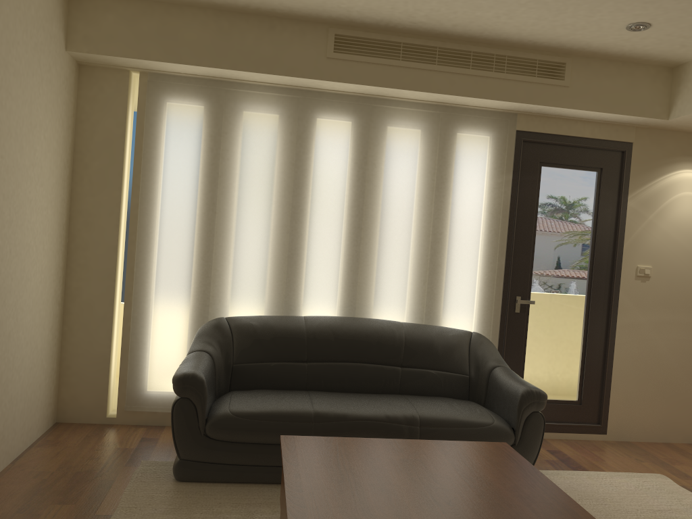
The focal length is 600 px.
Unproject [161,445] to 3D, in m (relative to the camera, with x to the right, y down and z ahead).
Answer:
(-1.25, 1.26, 4.08)

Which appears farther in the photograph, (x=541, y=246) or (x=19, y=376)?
(x=541, y=246)

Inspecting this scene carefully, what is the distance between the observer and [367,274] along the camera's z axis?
4625 mm

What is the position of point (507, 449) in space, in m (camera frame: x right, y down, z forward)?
(0.82, 0.97, 3.05)

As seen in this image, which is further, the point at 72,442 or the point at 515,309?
the point at 515,309

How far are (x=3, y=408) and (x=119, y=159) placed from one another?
1.86 meters

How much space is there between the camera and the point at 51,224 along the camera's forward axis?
3981mm

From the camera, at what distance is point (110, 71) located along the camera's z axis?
4.33 meters

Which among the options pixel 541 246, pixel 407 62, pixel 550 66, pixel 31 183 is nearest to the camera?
pixel 31 183

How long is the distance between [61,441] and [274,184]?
230 cm

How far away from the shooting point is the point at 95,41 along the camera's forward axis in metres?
4.03

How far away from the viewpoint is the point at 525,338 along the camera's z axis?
16.0 ft

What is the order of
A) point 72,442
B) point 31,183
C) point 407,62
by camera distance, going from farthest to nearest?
point 407,62 > point 72,442 > point 31,183

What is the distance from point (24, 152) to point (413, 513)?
9.50 feet

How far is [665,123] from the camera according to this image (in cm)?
472

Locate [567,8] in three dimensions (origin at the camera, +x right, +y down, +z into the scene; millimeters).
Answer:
(1356, -1534, 3661)

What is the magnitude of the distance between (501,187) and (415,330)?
136 cm

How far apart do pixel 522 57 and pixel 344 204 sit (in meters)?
1.70

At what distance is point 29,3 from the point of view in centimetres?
337

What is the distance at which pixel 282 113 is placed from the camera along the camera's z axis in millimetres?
4489

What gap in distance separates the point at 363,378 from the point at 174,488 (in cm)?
143

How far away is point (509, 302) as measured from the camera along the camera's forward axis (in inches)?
190

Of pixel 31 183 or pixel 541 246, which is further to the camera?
pixel 541 246
